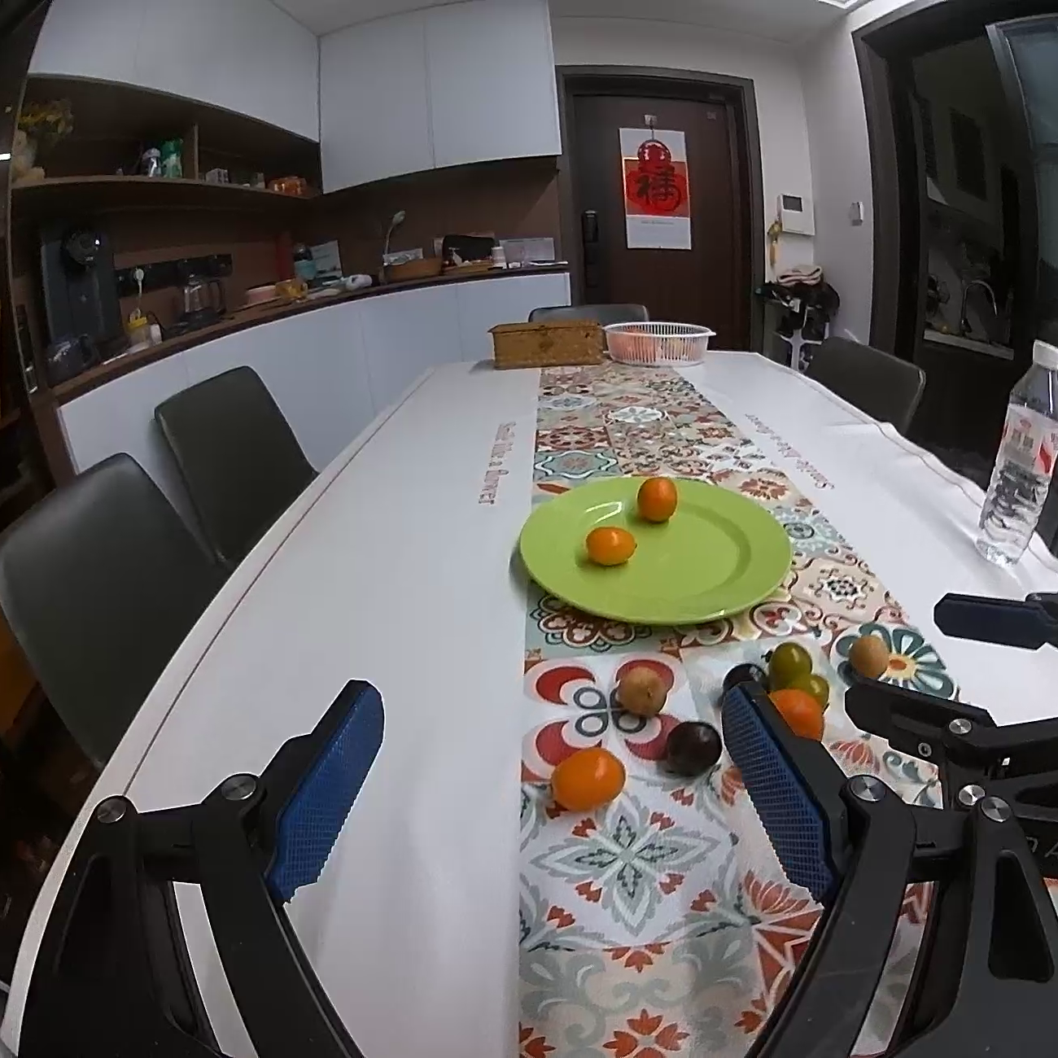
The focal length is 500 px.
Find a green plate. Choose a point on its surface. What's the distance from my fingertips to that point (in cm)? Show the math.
Where the fingertips would meet: pixel (551, 683), depth ~ 13.1 cm
Green plate: pixel (696, 567), depth ~ 38.0 cm
Ahead = object depth - fingertip depth = 38.0 - 13.1 = 24.9 cm
Right of the fingertips ~ 11.2 cm
Down from the fingertips ~ -2.3 cm
Distance = sqrt(ahead**2 + right**2 + down**2) = sqrt(24.9**2 + 11.2**2 + (-2.3)**2) = 27.4 cm
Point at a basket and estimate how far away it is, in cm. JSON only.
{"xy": [632, 343], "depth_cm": 104.6}
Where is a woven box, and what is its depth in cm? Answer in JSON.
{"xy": [556, 343], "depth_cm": 107.7}
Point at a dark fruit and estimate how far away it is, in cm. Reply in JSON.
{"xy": [691, 744], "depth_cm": 22.8}
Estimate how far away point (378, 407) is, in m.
2.054
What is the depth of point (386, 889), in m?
0.185
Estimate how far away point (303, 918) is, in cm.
16.6
